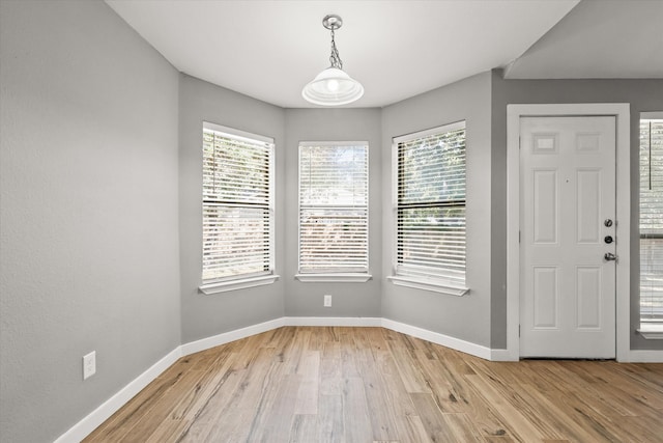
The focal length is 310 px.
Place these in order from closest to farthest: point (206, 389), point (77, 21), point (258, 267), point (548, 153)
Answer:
point (77, 21) < point (206, 389) < point (548, 153) < point (258, 267)

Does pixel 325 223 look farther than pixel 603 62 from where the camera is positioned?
Yes

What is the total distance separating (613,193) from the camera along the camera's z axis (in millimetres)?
2762

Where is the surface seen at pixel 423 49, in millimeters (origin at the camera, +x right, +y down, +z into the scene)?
(719, -1349, 2465)

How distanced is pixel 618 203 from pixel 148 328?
13.4 feet

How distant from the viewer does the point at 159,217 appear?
8.44 feet

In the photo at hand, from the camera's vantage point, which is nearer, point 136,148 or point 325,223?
point 136,148

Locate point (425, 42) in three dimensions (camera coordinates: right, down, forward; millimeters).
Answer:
(704, -1345, 2359)

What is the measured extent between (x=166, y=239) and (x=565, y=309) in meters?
3.54

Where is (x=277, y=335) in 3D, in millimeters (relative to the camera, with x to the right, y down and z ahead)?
(-587, 1231, 3395)

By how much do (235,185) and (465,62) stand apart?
7.99 ft

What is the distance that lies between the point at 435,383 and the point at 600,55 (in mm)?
2856

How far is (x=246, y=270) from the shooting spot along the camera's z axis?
3406mm

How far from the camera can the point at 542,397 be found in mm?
2184

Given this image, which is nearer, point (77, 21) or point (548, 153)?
point (77, 21)

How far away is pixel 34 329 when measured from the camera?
154 centimetres

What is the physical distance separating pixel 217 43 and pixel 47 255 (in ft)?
5.90

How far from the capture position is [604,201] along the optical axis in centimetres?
277

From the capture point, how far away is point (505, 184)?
2832 mm

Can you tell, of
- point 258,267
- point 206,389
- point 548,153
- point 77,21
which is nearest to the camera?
point 77,21

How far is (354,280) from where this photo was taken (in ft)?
12.1

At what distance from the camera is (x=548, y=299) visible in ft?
9.22

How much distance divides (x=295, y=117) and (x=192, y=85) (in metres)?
1.17
